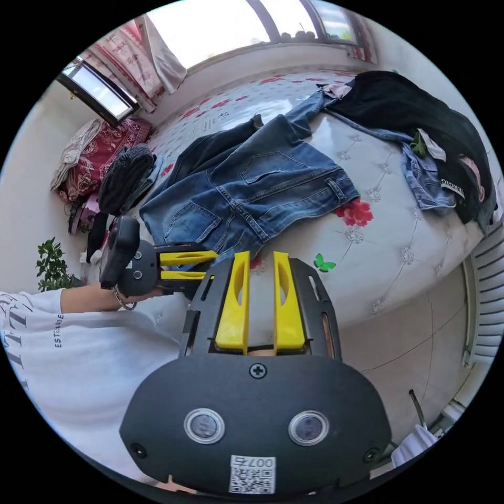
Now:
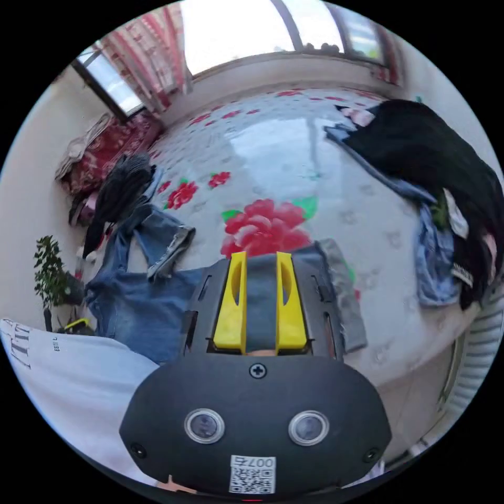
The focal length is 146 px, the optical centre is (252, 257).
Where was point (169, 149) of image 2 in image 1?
[164, 142]
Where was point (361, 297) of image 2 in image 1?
[371, 210]
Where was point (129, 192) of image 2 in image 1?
[134, 178]
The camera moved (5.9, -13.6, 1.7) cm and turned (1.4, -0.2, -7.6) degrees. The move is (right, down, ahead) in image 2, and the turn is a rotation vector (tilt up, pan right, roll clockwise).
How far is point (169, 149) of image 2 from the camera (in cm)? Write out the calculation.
Same point in image 1: (164, 142)
Lens distortion: too large to triangulate
Depth ~ 79.8 cm
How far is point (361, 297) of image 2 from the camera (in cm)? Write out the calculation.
Same point in image 1: (371, 210)
Lens distortion: too large to triangulate
Depth ~ 22.9 cm
